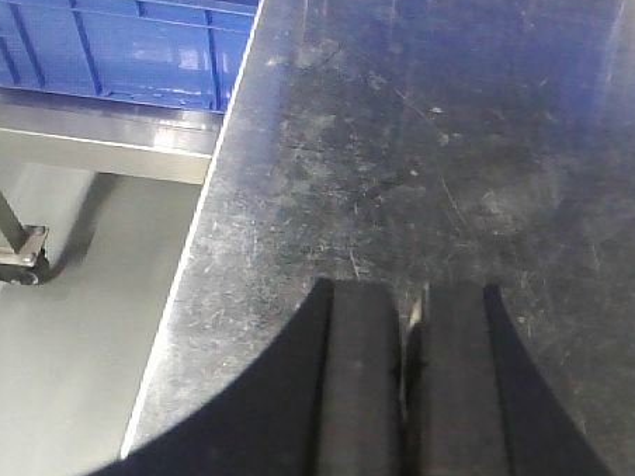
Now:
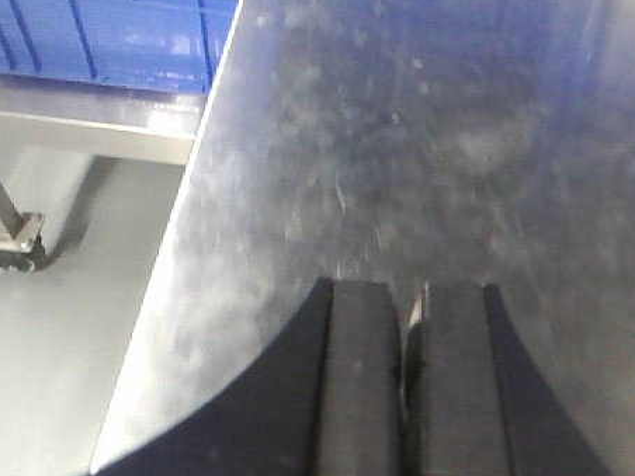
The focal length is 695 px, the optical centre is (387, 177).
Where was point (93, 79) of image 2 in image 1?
[98, 94]
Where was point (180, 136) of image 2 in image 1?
[187, 154]
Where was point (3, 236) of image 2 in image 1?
[6, 250]
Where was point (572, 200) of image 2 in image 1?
[605, 267]
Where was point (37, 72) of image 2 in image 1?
[41, 86]
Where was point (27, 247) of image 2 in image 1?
[30, 261]
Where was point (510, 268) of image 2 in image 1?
[539, 348]
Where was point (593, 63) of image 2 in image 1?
[625, 111]
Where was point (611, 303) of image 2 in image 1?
out of view
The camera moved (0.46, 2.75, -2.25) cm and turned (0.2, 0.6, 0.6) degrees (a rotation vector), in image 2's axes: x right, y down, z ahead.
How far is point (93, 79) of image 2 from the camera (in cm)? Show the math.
Same point in image 1: (98, 94)
Lens distortion: small
With the camera's turn undone = (98, 94) rotated by (-0.2, -0.6, -0.6) degrees = (89, 99)
Disparity in y = 99 - 79 = 20 px
Pixels from centre = 99 - 177 = -78 px
Depth = (focal length * move down - pixels from centre * move ahead) / disparity = (695 * 2.75 - (-78) * (-2.25)) / 20 = (1911.25 - 175.5) / 20 = 1735.75 / 20 = 86.8 cm
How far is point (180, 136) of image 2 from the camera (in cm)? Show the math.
Same point in image 1: (187, 154)
Lens distortion: small
With the camera's turn undone = (187, 154) rotated by (-0.2, -0.6, -0.6) degrees = (179, 159)
Disparity in y = 159 - 136 = 23 px
Pixels from centre = 159 - 177 = -18 px
Depth = (focal length * move down - pixels from centre * move ahead) / disparity = (695 * 2.75 - (-18) * (-2.25)) / 23 = (1911.25 - 40.5) / 23 = 1870.75 / 23 = 81.3 cm
